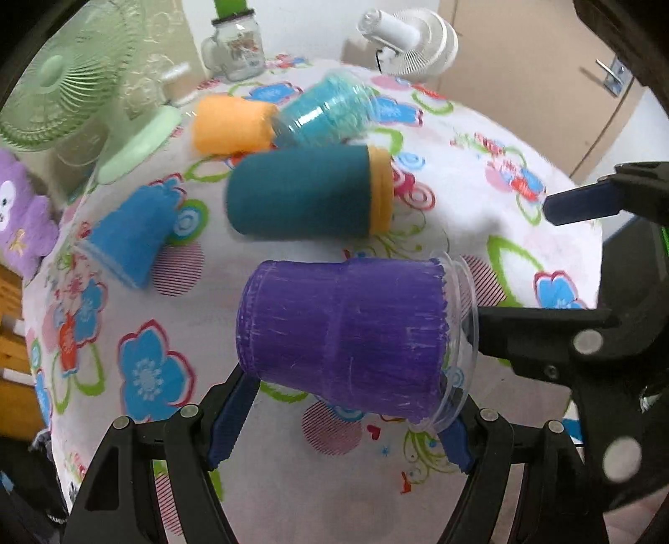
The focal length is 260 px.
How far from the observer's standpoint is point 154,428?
64 millimetres

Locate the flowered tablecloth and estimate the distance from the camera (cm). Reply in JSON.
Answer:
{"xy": [138, 343], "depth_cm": 16.0}

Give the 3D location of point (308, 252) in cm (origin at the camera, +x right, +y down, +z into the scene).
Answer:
(-2.0, -2.8, 18.3)

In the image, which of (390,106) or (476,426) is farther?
(390,106)

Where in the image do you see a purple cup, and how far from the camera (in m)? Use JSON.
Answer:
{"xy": [347, 335], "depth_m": 0.079}

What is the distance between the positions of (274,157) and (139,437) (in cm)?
17.0

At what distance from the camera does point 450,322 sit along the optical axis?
0.241 ft

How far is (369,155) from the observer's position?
0.142 meters

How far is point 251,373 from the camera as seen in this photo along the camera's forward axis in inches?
3.62

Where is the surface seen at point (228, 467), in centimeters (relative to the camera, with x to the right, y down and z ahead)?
(-7.2, 11.7, 13.0)

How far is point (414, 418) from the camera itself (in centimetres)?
8.0

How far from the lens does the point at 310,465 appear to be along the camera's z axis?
0.434 ft

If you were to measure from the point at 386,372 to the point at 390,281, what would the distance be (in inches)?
1.16

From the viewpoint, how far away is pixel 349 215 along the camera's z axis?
0.151 meters

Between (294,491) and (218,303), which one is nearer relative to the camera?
(294,491)

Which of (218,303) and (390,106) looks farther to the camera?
(390,106)

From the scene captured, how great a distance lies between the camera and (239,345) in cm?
8.7

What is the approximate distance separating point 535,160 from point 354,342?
35.7 centimetres

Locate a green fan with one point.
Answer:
(63, 96)

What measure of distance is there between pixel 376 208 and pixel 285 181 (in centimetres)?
5.8
